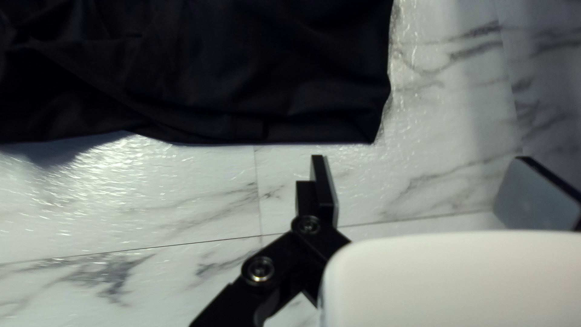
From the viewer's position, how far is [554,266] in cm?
7.1

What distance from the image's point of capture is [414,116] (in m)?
0.361

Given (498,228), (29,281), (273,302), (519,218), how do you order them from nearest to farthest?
(273,302) → (519,218) → (29,281) → (498,228)

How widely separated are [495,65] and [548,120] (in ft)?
0.292

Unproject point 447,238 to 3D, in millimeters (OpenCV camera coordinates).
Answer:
(42, 18, 80)

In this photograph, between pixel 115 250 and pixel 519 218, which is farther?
pixel 115 250

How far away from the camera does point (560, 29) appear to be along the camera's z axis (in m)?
0.387

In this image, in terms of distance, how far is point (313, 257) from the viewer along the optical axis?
97mm

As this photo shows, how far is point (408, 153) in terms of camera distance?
1.167ft

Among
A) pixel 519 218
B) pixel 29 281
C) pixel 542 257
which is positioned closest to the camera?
pixel 542 257

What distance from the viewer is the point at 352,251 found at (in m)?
0.078

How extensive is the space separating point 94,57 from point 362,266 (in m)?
0.334

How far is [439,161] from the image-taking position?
35.7 cm

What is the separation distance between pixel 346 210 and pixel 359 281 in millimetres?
278

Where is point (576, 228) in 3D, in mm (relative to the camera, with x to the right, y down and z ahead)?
(102, 22, 110)

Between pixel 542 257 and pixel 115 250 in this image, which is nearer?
pixel 542 257

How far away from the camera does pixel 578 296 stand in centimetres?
6.5

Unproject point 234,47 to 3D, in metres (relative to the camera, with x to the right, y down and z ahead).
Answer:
(-0.044, -0.113, 0.305)

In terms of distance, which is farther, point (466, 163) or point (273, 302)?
point (466, 163)

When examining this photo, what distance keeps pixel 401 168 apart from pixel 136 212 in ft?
0.936

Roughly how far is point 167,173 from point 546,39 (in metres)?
0.471

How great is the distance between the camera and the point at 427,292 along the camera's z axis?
0.067 meters

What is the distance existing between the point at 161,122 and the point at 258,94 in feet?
0.333
